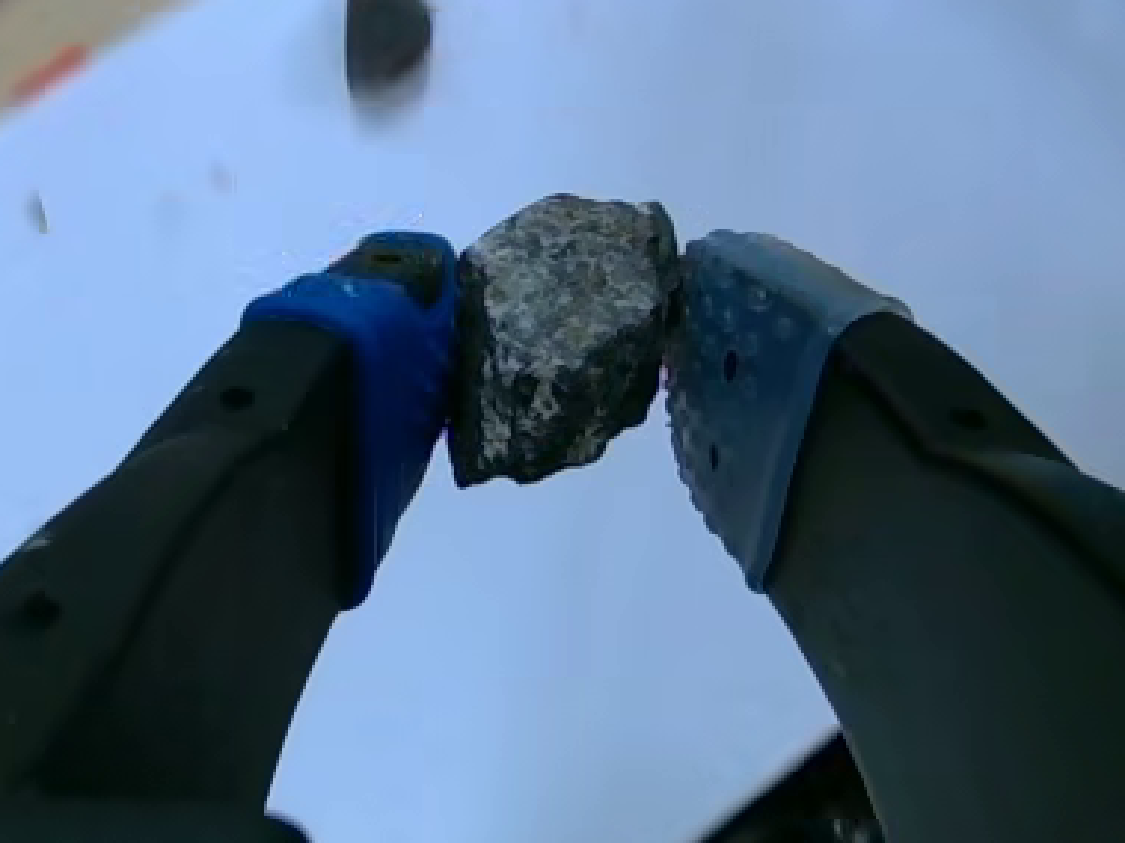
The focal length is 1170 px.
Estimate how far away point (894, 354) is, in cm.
10.7
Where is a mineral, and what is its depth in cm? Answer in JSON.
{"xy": [559, 330], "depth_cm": 13.2}
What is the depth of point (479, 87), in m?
0.26
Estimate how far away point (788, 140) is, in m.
0.25
